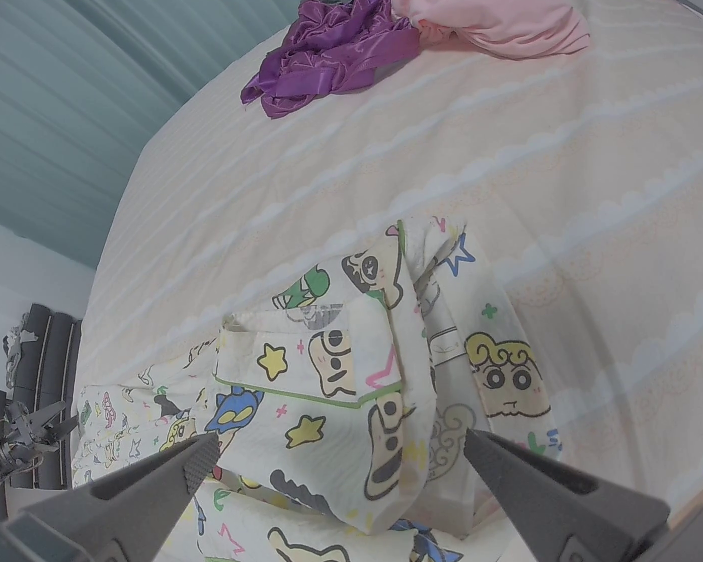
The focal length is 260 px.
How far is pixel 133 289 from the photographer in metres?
0.335

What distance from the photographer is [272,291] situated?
197 mm

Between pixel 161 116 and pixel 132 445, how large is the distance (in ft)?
5.312

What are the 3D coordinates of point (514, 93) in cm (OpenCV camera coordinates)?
(14.3, -16.6, 18.2)

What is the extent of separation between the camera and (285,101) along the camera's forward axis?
326 mm

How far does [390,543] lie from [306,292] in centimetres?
13.3

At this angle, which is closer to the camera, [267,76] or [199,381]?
[199,381]

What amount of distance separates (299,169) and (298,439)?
236 mm

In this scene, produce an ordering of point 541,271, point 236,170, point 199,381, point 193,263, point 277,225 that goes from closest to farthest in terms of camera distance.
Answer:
point 541,271 < point 199,381 < point 277,225 < point 193,263 < point 236,170

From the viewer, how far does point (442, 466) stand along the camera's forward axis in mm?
103

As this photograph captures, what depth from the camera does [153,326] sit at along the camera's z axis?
26.1cm

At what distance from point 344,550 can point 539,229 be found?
18.2cm

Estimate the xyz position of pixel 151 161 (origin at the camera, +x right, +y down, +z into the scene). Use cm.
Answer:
(-63.5, -40.3, 67.2)

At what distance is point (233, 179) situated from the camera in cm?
30.8

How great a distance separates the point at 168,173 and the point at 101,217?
5.303ft

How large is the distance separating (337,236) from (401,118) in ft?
0.442

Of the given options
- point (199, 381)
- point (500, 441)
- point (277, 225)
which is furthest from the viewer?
point (277, 225)

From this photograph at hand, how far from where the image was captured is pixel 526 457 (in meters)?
0.057

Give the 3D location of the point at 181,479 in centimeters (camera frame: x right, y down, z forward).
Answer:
(-5.0, 5.8, 5.4)

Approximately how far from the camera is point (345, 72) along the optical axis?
27.5 cm

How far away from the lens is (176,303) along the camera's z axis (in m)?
0.254

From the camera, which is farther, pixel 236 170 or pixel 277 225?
pixel 236 170

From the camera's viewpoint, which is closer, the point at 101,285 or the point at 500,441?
the point at 500,441
